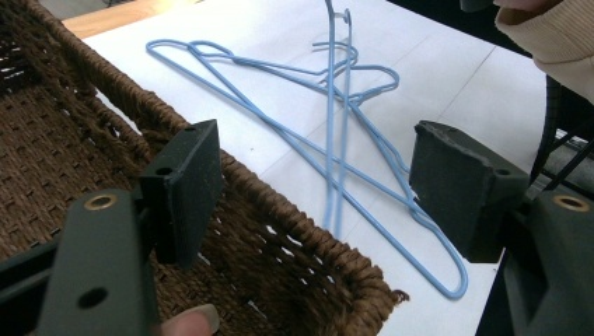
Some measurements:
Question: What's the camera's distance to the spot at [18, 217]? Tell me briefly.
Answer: About 21.6 cm from the camera.

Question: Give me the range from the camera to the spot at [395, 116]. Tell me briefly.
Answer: 35.1 cm.

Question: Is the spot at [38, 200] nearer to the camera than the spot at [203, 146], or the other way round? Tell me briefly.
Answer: the spot at [203, 146]

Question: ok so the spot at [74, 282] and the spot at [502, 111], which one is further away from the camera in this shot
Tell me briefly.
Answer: The spot at [502, 111] is the farther one.

